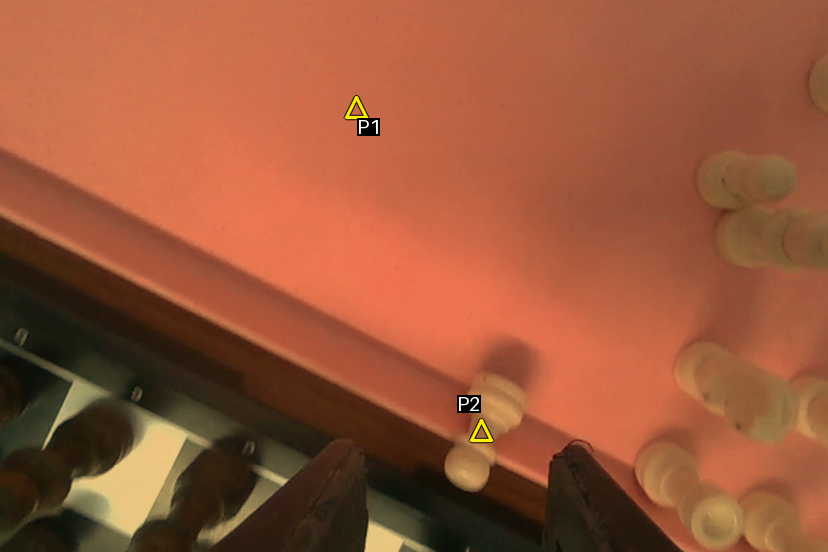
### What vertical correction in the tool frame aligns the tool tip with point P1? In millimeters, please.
48 up

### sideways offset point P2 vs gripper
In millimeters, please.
5 to the right

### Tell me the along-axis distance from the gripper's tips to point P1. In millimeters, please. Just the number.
81

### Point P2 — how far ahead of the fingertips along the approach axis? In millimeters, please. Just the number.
40

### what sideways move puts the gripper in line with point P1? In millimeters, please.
29 to the left

